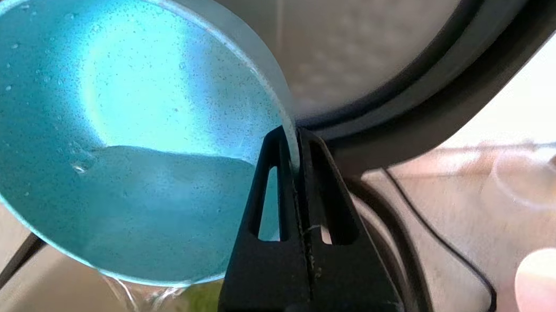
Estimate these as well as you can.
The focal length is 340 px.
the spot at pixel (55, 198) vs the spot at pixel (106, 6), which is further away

My answer is the spot at pixel (55, 198).

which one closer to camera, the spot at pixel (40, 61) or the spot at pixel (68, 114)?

The spot at pixel (40, 61), it seems.

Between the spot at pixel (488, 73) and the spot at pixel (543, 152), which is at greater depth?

The more distant is the spot at pixel (543, 152).

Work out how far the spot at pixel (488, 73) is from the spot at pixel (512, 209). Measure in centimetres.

Just about 39.2 cm.

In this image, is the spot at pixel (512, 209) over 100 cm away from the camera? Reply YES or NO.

NO

